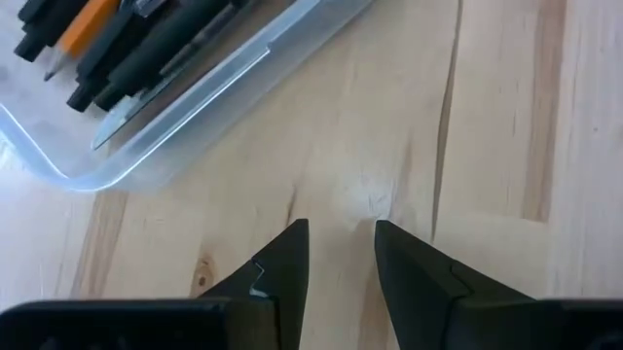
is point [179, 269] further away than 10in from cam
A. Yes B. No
B. No
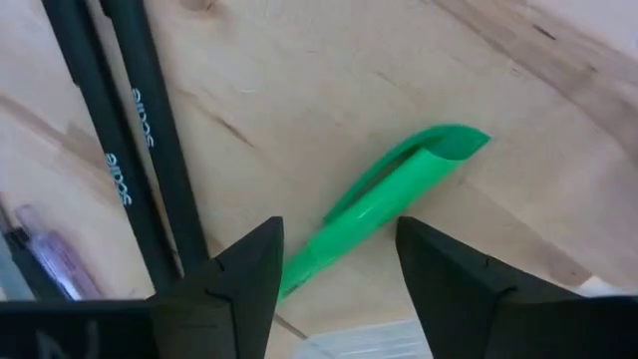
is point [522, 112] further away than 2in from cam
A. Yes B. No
A. Yes
